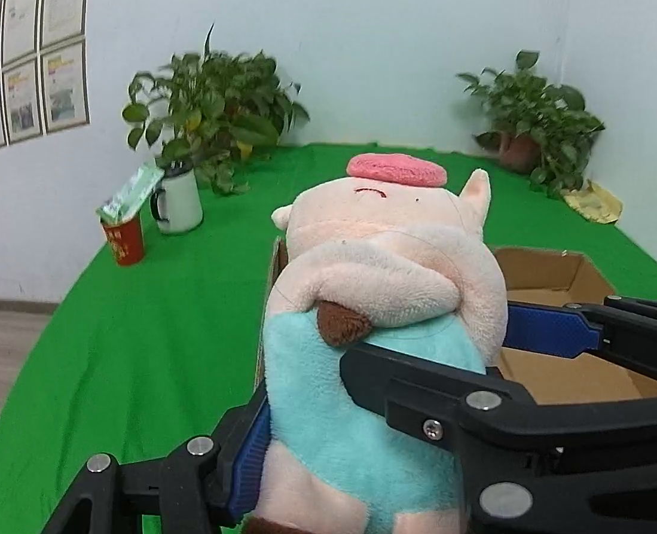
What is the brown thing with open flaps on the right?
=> It is an open cardboard box.
Give me the range from the camera to the red cup at pixel (x=126, y=240).
=> 50.4 cm
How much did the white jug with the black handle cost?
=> The photo can't show its price.
For my depth test, please say which of the plush pig at pixel (x=380, y=339) and the potted plant at pixel (x=213, y=106) is the farther object.
=> the potted plant
Range to the white mug at pixel (x=180, y=201)?
=> 58.4 cm
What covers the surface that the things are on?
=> The surface is covered with a bright green cloth.
